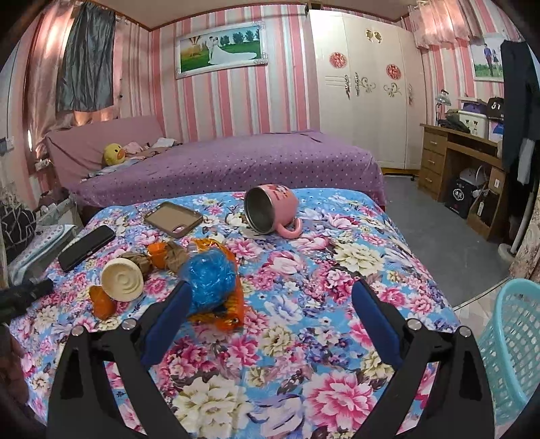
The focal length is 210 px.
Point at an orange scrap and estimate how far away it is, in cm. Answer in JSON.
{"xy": [101, 302], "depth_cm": 18.0}
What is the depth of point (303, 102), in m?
2.51
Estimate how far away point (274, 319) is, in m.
0.19
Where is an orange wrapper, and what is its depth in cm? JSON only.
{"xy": [219, 319], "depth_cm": 18.8}
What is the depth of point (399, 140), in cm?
212.4
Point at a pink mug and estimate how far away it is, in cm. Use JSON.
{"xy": [273, 208], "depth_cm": 30.4}
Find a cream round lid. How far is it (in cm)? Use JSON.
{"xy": [122, 278], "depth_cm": 21.0}
